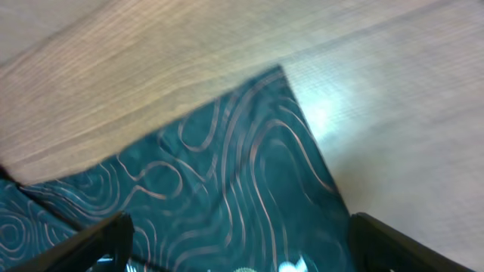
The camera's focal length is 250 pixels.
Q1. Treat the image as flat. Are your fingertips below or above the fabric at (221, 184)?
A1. below

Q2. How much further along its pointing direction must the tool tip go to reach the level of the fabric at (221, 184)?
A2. roughly 14.6 centimeters

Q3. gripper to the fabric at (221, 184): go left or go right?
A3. left

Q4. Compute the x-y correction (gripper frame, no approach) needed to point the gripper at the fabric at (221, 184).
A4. left: 2.1 centimeters; down: 8.7 centimeters

